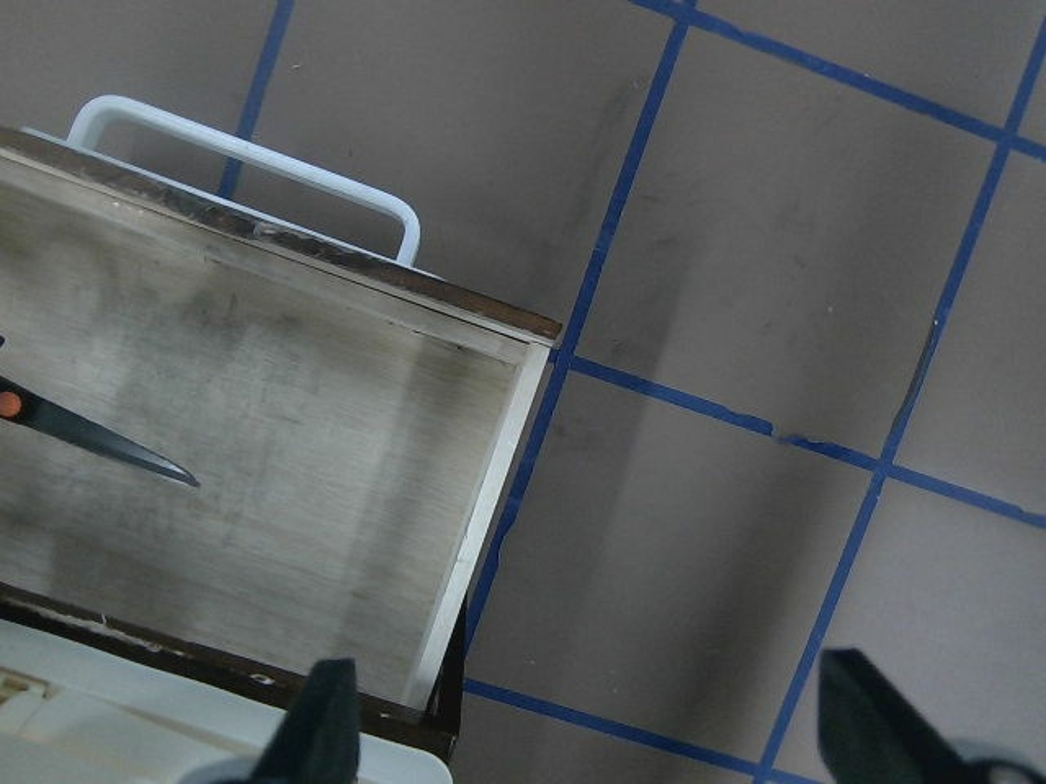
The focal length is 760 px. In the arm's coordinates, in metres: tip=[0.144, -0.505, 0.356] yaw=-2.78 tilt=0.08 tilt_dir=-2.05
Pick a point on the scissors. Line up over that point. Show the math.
Scissors: at (23, 407)
Spot straight below the gripper: (516, 455)
Offset right in the image ~ -0.197 m
Offset up in the image ~ 0.052 m
Image right, in the arm's axes = (cos(yaw), sin(yaw)) = (cos(-2.78), sin(-2.78)) = (-0.935, -0.354)
Image up, in the arm's axes = (-sin(yaw), cos(yaw)) = (0.354, -0.935)
Move = offset right * image right + offset up * image up = -0.197 * (-0.935, -0.354) + 0.052 * (0.354, -0.935) = (0.203, 0.021) m
New position = tip + move = (0.144, -0.505) + (0.203, 0.021) = (0.347, -0.484) m
Distance to move = sqrt(0.203**2 + 0.021**2) = 0.204 m
Already lined up (within 0.02 m)? 0.204 >= 0.02, so no
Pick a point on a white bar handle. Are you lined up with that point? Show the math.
White bar handle: at (103, 110)
Spot straight below the gripper: (516, 455)
Offset right in the image ~ -0.190 m
Offset up in the image ~ 0.185 m
Image right, in the arm's axes = (cos(yaw), sin(yaw)) = (cos(-2.78), sin(-2.78)) = (-0.935, -0.354)
Image up, in the arm's axes = (-sin(yaw), cos(yaw)) = (0.354, -0.935)
Move = offset right * image right + offset up * image up = -0.190 * (-0.935, -0.354) + 0.185 * (0.354, -0.935) = (0.243, -0.106) m
New position = tip + move = (0.144, -0.505) + (0.243, -0.106) = (0.387, -0.611) m
Distance to move = sqrt(0.243**2 + (-0.106)**2) = 0.265 m
Lined up (within 0.02 m)? 0.265 >= 0.02, so no
